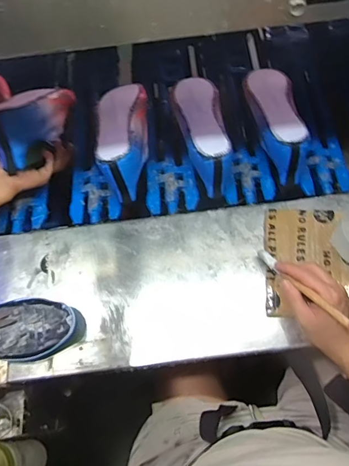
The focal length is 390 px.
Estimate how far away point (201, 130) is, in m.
0.655
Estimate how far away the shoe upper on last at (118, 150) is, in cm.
71.1
